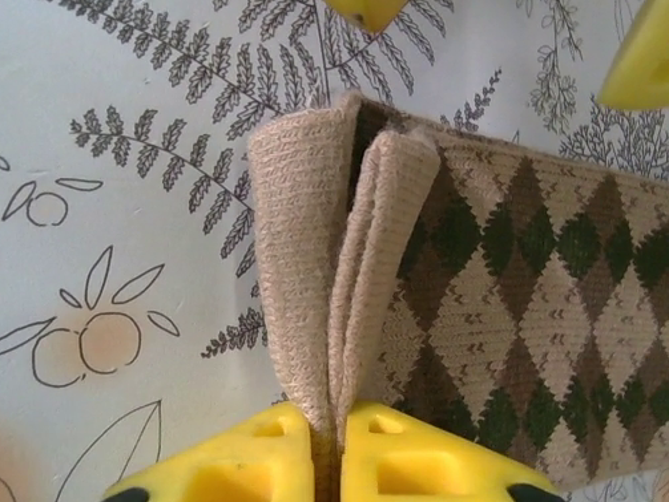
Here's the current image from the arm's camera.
- How big is the depth gap between the point at column 667, row 133 and the point at column 393, row 181? [inches] Use a full sentence.
- Seen from the camera, the point at column 667, row 133 lies further off than the point at column 393, row 181 by about 3.0 in.
- How big is the depth gap between the argyle sock at column 528, row 298 and the point at column 81, row 481? [inches] Use a full sentence.
- Seen from the camera, the argyle sock at column 528, row 298 lies further off than the point at column 81, row 481 by about 1.4 in.
- Camera-to-point at column 422, row 353 range? [inches] Use a full sentence.
- The distance between the lens and the point at column 422, row 353 is 4.3 in.
- How much farther than the point at column 432, row 187 is the point at column 623, row 375 from the camera? [inches] Use a full sentence.
- Relative to the point at column 432, row 187, the point at column 623, row 375 is further back by 1.3 in.
- What's the camera's distance to the point at column 545, row 238? [inches] Use a full sentence.
- The z-distance from the camera to the point at column 545, row 238 is 4.9 in.
